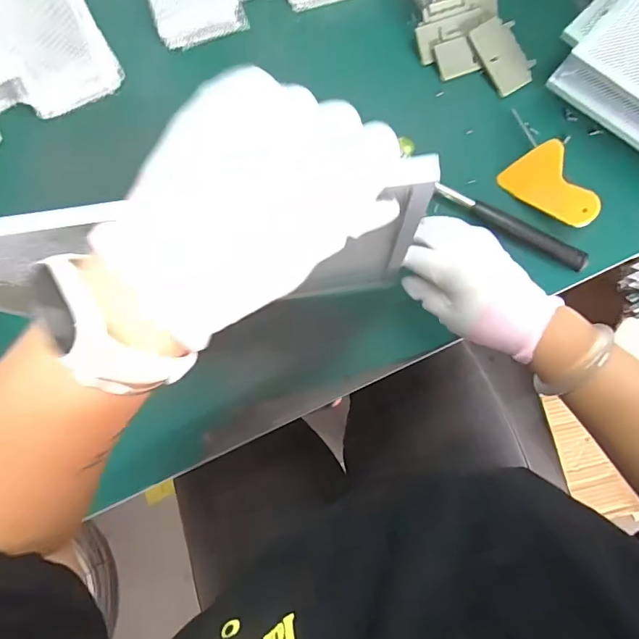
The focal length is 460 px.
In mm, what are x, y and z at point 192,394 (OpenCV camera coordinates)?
(-124, 73, 448)

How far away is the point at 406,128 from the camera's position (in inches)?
22.14

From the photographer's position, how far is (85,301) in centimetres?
18.8

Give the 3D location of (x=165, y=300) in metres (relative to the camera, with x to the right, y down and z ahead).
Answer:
(-0.068, -0.008, 0.203)

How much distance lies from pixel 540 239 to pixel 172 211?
1.398 ft

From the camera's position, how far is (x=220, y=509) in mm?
577

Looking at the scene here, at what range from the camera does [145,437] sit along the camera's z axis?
42.8 cm

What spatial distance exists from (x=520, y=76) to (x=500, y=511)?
1.607 ft

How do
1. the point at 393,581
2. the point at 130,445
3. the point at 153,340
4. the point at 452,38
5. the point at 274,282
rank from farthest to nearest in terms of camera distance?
the point at 452,38 → the point at 130,445 → the point at 393,581 → the point at 274,282 → the point at 153,340

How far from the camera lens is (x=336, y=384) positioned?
0.47 metres

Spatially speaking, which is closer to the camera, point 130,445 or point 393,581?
point 393,581

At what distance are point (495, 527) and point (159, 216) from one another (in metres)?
0.26

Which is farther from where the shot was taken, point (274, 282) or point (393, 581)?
point (393, 581)

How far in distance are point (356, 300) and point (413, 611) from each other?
290mm

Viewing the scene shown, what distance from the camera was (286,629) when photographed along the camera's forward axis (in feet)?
0.79

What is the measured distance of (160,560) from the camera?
113.9cm

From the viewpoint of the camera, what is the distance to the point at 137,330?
7.78 inches

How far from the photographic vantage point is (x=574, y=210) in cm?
48.7

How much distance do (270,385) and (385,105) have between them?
1.227 feet

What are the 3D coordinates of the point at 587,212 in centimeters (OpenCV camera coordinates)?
(28.0, -11.2, 48.1)

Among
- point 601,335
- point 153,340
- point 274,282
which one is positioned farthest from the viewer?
point 601,335

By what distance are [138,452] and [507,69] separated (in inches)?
22.77

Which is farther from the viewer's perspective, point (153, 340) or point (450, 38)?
point (450, 38)
